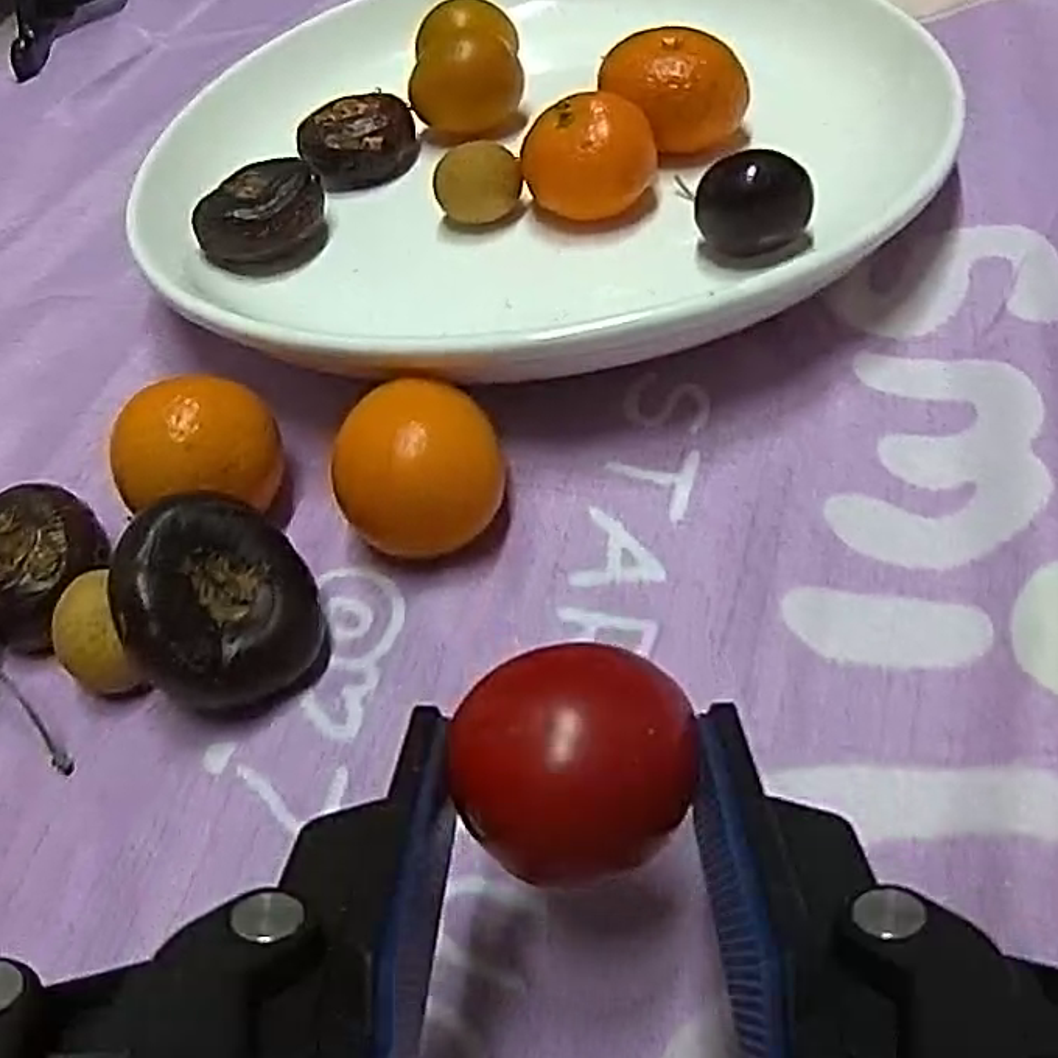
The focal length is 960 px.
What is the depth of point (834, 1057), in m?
0.062
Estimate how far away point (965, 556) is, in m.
0.178
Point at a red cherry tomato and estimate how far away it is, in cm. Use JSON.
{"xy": [573, 752], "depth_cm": 10.4}
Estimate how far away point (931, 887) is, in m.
0.138
